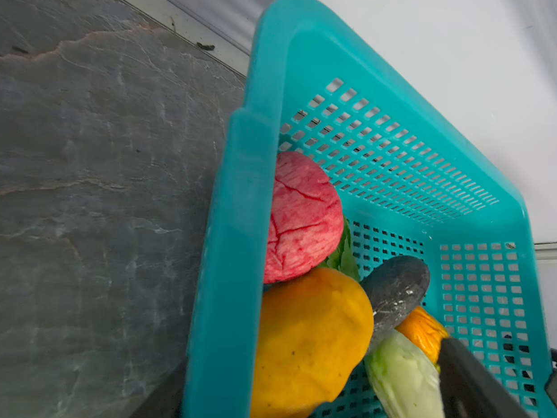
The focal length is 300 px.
Which object, the spot at [131, 290] or the spot at [486, 56], has more distance to the camera?

spot at [486, 56]

How far are the spot at [131, 290] and the spot at [465, 287] from each other in millimeters? Number only.

324

Between the spot at [486, 56] and the spot at [497, 327], what's the distance in millimeters? Number only.

248

depth of the spot at [85, 177]
Report lengths in millimeters. Number only.

174

Work out how far the spot at [493, 190] is from the spot at [63, 347]. Report lengths in millimeters. Number only.

322

The spot at [497, 327] is how far from the camera in millimeters? Number only.

289

